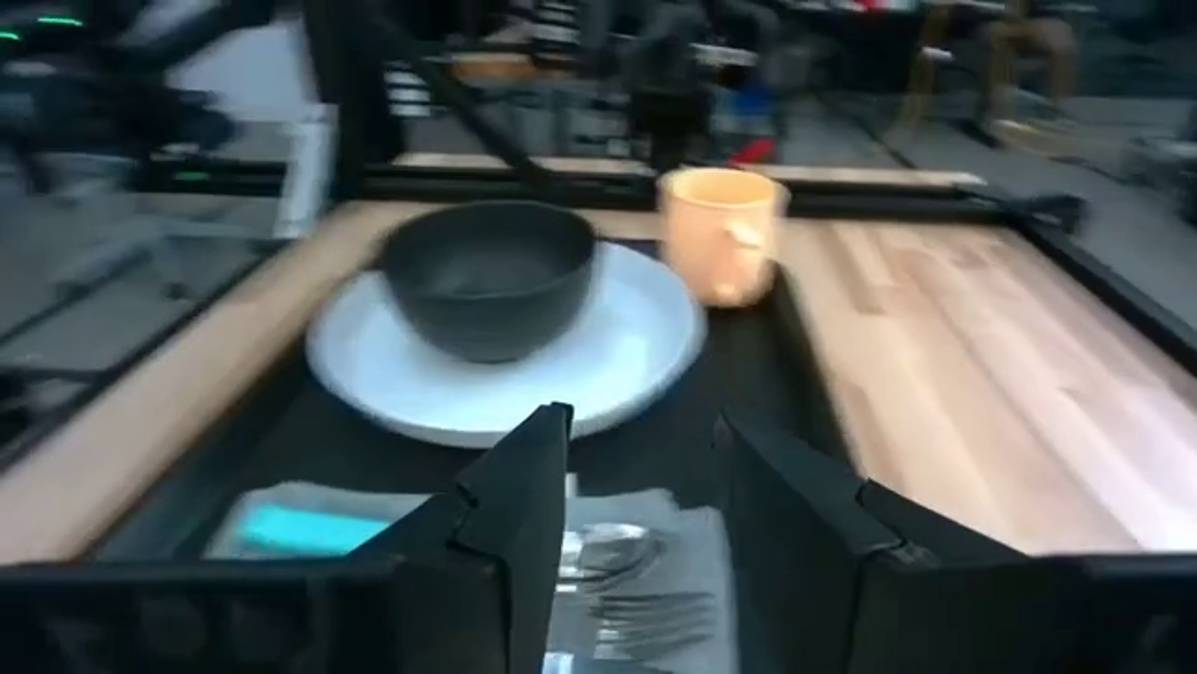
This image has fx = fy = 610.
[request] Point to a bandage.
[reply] I can't find the bandage in this picture.
